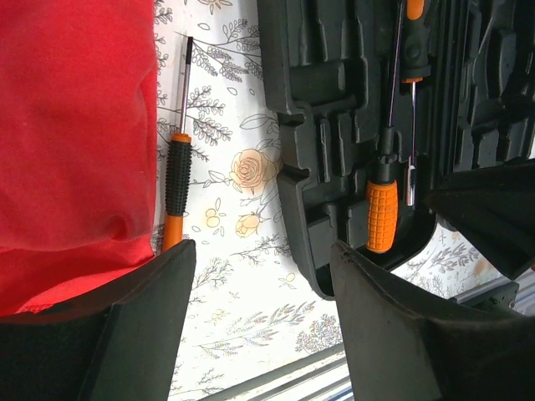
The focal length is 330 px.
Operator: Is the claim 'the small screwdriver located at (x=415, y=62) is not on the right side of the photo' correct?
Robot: No.
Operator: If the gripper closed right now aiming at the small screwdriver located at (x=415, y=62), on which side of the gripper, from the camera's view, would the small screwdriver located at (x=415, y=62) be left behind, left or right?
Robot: Right.
